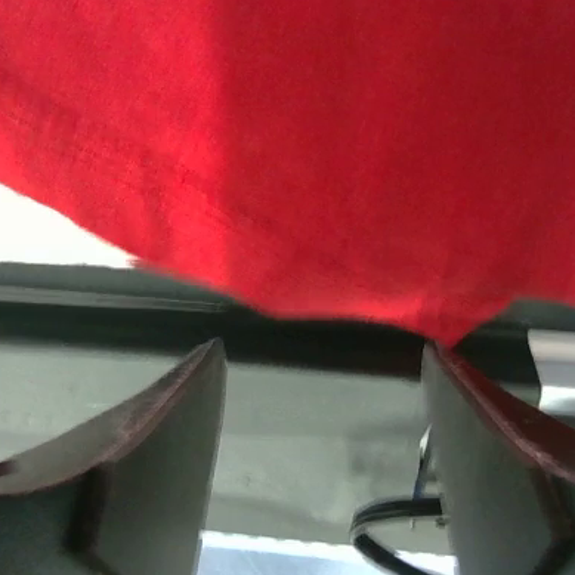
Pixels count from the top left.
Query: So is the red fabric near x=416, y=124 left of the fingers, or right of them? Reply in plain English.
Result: To grasp the red fabric, the jaws have to slide right.
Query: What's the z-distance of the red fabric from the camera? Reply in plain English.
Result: The distance between the lens and the red fabric is 10 cm.
